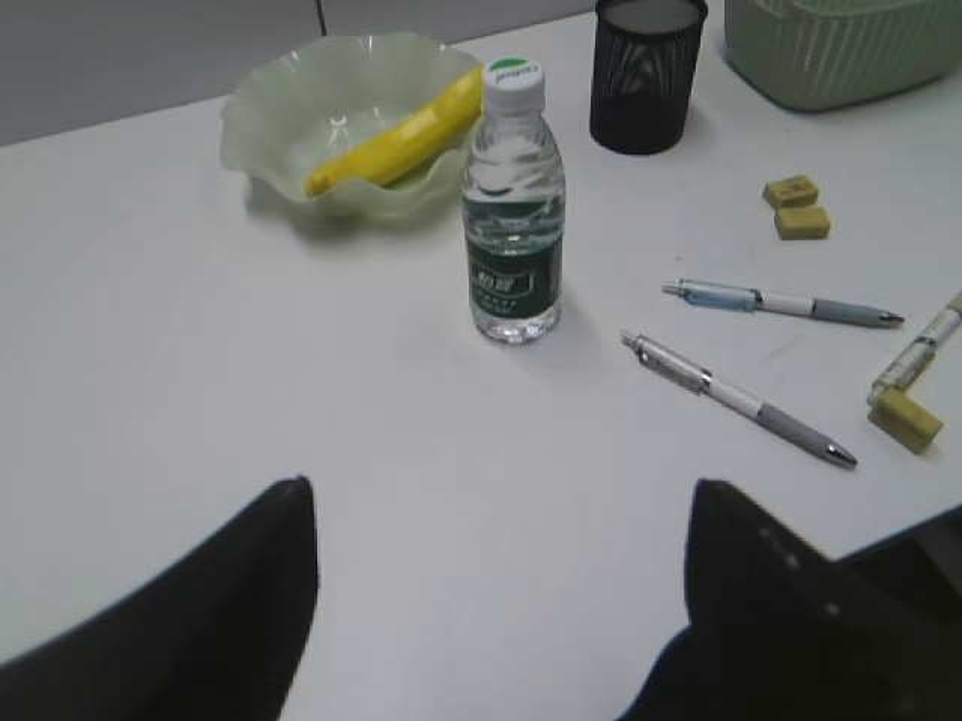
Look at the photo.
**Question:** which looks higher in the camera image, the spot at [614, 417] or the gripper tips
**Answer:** the spot at [614, 417]

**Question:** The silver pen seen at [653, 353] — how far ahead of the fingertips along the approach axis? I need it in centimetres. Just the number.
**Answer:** 30.9

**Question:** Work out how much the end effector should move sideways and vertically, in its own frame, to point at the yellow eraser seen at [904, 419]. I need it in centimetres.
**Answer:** 22.1 to the right, then 11.3 down

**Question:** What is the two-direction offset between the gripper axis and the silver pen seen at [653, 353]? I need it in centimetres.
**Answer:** 9.9 to the right, then 9.8 down

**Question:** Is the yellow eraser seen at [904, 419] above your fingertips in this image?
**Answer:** yes

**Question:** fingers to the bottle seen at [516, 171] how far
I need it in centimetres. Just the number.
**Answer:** 27.7

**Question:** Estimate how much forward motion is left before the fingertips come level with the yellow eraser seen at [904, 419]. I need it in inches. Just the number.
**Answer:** 10.0

